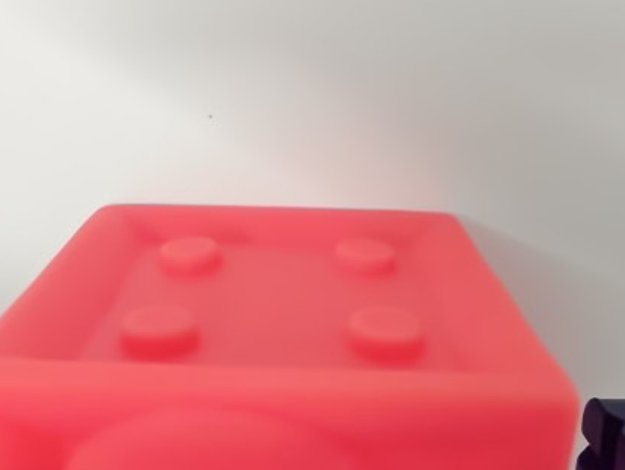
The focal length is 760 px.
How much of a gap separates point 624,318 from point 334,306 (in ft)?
0.197

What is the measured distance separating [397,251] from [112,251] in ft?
0.119

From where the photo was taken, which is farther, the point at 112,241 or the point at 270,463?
the point at 112,241

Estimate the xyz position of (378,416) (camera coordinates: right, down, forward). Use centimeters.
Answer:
(0.6, 1.6, 6.8)

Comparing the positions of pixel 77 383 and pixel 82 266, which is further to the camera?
pixel 82 266

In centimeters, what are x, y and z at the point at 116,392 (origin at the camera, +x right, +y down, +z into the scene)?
(-1.7, 1.3, 6.6)

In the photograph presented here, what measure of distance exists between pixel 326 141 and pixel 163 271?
0.111ft

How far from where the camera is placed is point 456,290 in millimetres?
89

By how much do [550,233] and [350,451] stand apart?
0.202 feet

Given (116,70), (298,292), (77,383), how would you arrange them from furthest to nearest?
(116,70) → (298,292) → (77,383)

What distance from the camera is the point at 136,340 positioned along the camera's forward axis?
7.2cm

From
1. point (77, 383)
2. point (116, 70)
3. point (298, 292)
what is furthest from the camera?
point (116, 70)

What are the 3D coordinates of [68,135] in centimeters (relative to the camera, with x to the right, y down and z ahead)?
(-3.5, -1.4, 11.0)

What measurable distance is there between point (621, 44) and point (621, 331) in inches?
1.75

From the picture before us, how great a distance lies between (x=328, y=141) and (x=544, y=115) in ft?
0.103

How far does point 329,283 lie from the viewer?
0.090 metres

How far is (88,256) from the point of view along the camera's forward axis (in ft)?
0.299

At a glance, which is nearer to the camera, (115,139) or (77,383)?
(77,383)

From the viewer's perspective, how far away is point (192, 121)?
0.110m

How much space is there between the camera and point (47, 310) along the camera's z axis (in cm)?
7.7

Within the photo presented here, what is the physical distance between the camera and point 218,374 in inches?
2.68

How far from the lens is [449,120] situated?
0.111 m

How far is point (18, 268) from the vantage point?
116 mm
